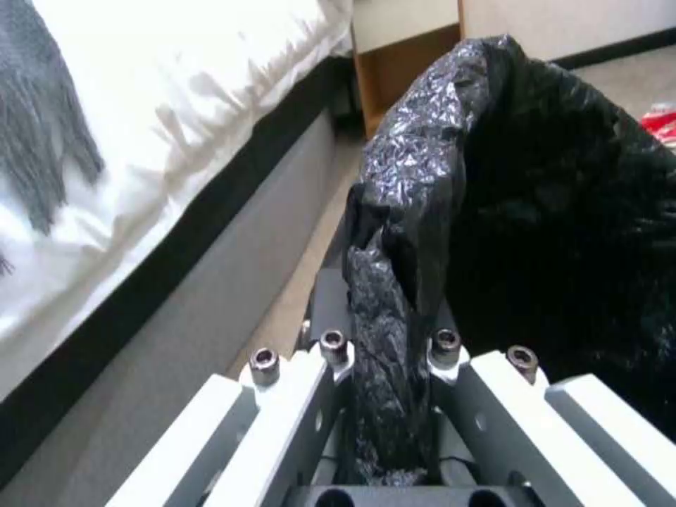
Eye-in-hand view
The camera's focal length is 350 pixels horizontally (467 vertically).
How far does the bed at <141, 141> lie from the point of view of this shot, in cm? Relative to the camera, the bed at <141, 141> sits at a depth of 45.0 cm.
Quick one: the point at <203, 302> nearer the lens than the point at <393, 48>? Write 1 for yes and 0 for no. 1
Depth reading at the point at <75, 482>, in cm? From the lens, the point at <75, 482> is about 45.4 cm away.
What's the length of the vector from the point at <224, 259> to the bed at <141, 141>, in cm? The bed at <141, 141> lies at a distance from the point at <224, 259> of about 26.4 cm.
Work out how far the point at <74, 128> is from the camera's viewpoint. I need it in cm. The distance from the camera to the point at <74, 128> is 38.2 cm.
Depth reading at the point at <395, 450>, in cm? Measured from the camera, the point at <395, 450> is 8.5 cm away.
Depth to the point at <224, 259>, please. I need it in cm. Measured from the camera, the point at <224, 259> is 68.5 cm away.
